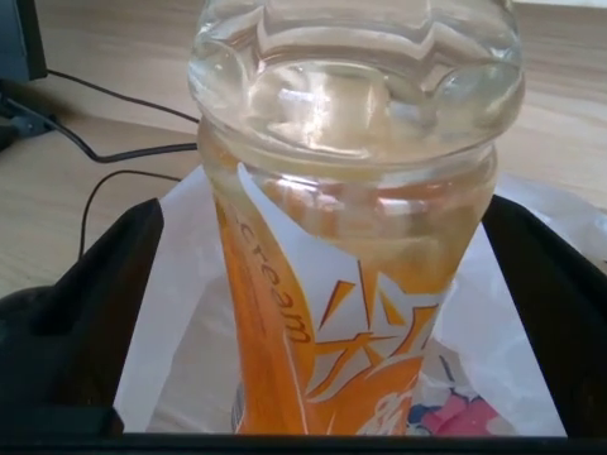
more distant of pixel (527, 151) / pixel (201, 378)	Pixel (527, 151).
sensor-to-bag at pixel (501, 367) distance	7.9 inches.
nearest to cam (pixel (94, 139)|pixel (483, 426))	Pixel (483, 426).
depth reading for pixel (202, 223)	7.0 inches.
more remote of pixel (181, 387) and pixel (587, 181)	Pixel (587, 181).
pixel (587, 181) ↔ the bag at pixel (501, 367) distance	8.9 inches.
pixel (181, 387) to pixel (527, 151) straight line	12.6 inches.
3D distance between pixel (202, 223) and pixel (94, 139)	12.4 inches.
